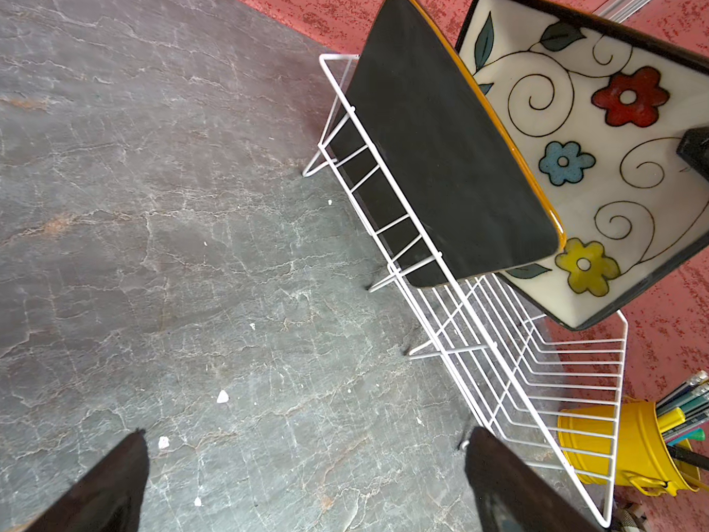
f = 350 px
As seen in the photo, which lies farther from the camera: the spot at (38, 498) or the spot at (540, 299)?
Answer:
the spot at (540, 299)
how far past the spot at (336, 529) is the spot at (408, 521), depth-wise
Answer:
4.8cm
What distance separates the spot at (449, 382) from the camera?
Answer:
44.5cm
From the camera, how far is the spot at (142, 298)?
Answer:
24.5cm
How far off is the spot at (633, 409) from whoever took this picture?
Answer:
51.2cm
